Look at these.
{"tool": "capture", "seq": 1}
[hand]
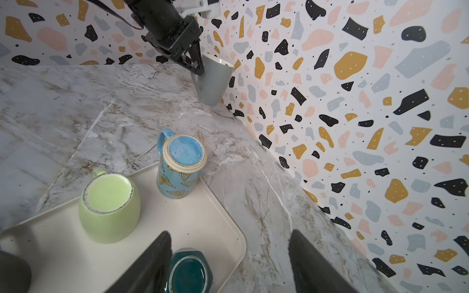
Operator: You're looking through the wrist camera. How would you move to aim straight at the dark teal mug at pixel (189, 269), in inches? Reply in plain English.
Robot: 2.0 in left and 5.4 in down should do it.
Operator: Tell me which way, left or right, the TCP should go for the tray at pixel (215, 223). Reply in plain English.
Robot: I'm going with left.
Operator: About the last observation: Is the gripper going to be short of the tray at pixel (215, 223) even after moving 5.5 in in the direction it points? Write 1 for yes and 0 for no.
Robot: 1
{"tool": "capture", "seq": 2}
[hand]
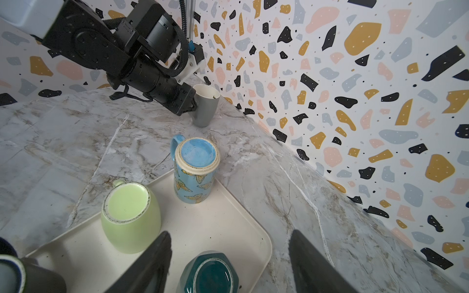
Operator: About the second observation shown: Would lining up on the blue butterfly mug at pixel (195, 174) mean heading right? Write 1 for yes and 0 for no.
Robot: 0
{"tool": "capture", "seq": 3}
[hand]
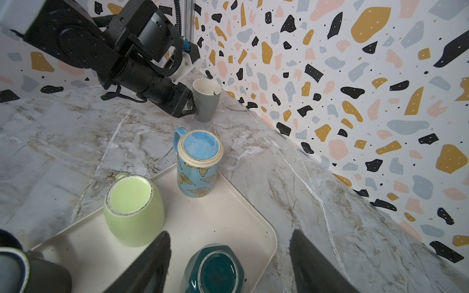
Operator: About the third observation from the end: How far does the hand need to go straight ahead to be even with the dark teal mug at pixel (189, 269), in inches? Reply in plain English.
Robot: 2.3 in or so.
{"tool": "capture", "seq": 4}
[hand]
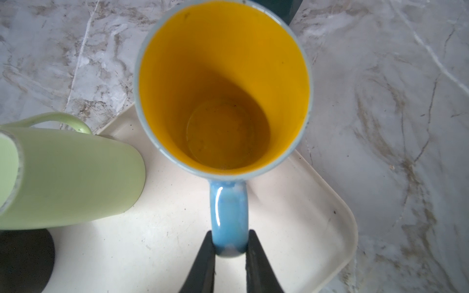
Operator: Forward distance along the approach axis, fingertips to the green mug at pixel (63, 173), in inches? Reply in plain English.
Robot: About 1.4 in, forward only.
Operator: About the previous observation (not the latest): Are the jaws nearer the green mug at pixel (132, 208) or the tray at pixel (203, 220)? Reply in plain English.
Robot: It's the green mug that's closer.
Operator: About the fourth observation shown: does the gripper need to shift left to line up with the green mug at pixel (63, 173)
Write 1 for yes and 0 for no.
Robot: 1
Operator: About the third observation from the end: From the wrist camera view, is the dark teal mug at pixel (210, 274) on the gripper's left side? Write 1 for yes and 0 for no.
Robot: 1
